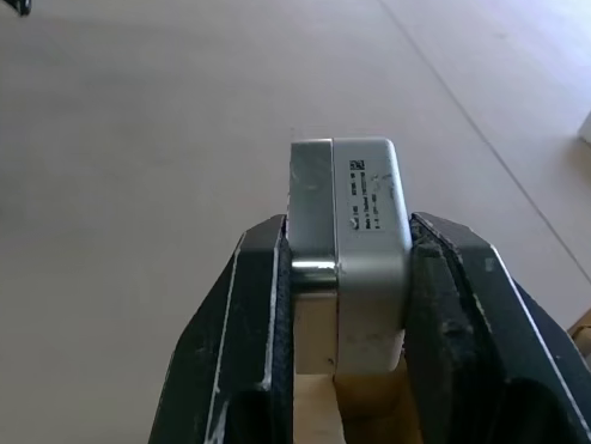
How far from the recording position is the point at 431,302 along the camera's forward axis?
0.07m

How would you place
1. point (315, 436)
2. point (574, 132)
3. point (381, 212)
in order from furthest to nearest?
1. point (574, 132)
2. point (315, 436)
3. point (381, 212)

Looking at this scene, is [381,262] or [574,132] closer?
[381,262]

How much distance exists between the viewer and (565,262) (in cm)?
25.6

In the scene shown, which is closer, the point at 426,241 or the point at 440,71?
the point at 426,241

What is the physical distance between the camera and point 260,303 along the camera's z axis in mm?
67

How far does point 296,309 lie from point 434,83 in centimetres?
36.0

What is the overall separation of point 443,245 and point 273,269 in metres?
0.03

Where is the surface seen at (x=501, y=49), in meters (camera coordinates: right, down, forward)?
(0.214, -0.179, 0.477)

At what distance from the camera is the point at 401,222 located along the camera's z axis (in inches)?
3.36

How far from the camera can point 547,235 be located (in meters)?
0.27

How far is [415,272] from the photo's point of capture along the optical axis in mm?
79

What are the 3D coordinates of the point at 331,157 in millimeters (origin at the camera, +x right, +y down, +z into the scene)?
(8, -13, 97)

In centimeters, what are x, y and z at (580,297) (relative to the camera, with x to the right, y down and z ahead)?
(14.5, 3.8, 23.8)

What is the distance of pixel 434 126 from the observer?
34.7 centimetres

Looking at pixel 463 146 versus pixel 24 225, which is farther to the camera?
pixel 463 146

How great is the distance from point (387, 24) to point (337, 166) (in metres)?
0.45

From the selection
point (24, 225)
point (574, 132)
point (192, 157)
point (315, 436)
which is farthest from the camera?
point (574, 132)

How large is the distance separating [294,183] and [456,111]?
0.31m

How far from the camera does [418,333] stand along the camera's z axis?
0.08 meters

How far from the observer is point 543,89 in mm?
415

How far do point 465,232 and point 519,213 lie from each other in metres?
0.23

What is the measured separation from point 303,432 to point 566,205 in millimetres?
246
